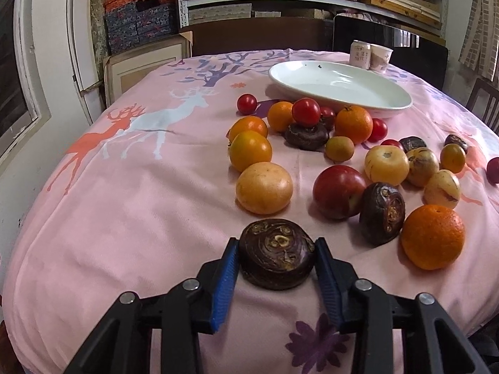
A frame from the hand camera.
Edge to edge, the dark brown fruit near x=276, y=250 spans 3.9 centimetres.
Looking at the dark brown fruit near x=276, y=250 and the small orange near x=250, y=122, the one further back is the small orange.
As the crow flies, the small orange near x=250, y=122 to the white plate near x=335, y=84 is 27.2 centimetres.
